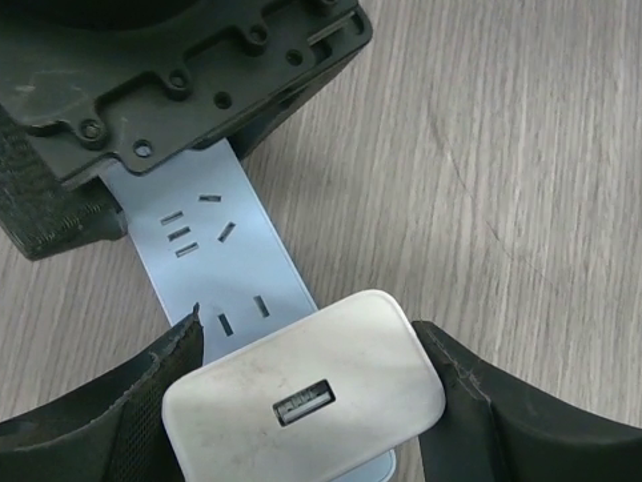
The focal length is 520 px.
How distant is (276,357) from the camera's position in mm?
100

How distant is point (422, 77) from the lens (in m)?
0.214

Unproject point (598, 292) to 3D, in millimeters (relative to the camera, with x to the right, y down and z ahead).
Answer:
(100, 19, 187)

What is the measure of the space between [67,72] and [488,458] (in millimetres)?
101

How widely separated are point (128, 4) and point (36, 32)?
18 mm

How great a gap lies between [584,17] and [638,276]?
4.20 inches

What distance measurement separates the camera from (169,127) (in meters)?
0.108

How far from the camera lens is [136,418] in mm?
89

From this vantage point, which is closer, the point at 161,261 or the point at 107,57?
the point at 107,57

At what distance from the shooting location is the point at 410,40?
0.719 feet

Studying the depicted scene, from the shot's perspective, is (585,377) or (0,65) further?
(585,377)

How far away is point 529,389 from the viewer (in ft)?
0.302

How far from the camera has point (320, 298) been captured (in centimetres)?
19.7

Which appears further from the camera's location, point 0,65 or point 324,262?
point 324,262

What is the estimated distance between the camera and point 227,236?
17.4cm

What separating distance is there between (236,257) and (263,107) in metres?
0.063

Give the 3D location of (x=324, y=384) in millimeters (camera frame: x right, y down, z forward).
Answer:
(1, 27, 99)

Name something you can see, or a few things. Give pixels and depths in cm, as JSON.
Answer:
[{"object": "strip", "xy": [208, 231], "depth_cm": 17.5}, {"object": "plug", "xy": [304, 404], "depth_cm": 9.7}]
